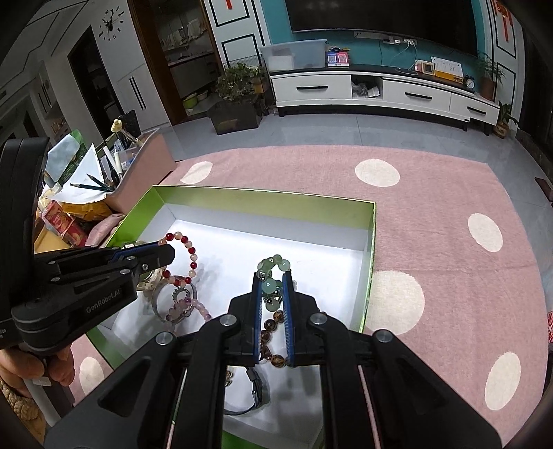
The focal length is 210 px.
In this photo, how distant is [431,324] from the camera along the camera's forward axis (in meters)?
0.143

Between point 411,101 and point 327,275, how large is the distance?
167.9 cm

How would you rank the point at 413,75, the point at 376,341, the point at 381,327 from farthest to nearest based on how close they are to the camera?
the point at 413,75
the point at 381,327
the point at 376,341

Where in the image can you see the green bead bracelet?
(273, 269)

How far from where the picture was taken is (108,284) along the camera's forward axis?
0.282 feet

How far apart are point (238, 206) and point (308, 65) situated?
5.086 feet

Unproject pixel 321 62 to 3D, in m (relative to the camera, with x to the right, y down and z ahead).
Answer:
(0.350, -1.179, 1.189)

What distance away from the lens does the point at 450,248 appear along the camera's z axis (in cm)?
18.6

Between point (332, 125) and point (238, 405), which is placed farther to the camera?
point (332, 125)

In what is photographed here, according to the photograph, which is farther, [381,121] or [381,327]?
[381,121]

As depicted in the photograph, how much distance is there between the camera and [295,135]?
4.404ft

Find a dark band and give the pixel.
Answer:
[256, 396]

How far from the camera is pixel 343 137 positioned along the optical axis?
122.8cm

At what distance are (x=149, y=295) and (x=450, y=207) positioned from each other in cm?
42.1

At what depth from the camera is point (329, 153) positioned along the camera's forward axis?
1.108 ft

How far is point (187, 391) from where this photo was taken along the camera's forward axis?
0.140ft

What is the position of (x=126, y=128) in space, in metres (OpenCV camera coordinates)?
(-0.322, -0.210, 0.349)

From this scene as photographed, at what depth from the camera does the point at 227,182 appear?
1.143 feet

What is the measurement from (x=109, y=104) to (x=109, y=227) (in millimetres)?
4166
